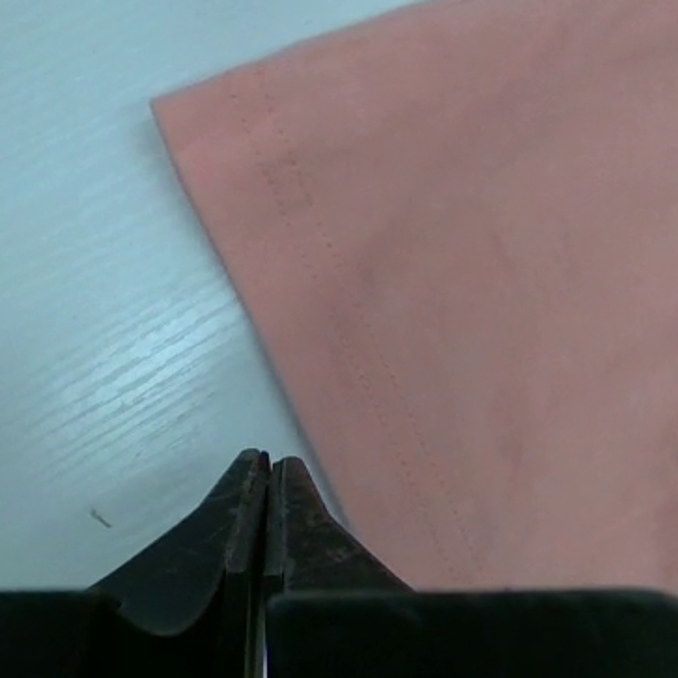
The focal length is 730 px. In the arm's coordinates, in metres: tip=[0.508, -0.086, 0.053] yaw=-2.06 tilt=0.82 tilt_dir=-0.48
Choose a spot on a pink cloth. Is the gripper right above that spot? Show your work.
Pink cloth: pixel (551, 225)
Going straight down, the gripper lands at: (280, 440)
Error right in the image ~ 0.066 m
Error up in the image ~ 0.052 m
Image right, in the arm's axes = (cos(yaw), sin(yaw)) = (cos(-2.06), sin(-2.06)) = (-0.470, -0.883)
Image up, in the arm's axes = (-sin(yaw), cos(yaw)) = (0.883, -0.470)
Move = error right * image right + error up * image up = 0.066 * (-0.470, -0.883) + 0.052 * (0.883, -0.470) = (0.015, -0.083) m
Goal = tip + move = (0.508, -0.086) + (0.015, -0.083) = (0.523, -0.169) m
Length of the move = sqrt(0.015**2 + (-0.083)**2) = 0.084 m
Lined up (within 0.02 m)? 0.084 >= 0.02, so no
